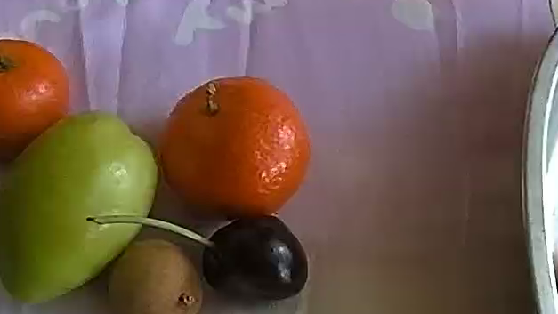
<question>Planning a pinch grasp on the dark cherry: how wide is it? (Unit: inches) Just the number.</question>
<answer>1.1</answer>
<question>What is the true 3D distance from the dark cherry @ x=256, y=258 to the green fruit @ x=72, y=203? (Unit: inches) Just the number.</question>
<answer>1.9</answer>
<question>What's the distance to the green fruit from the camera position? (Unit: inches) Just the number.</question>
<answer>5.0</answer>
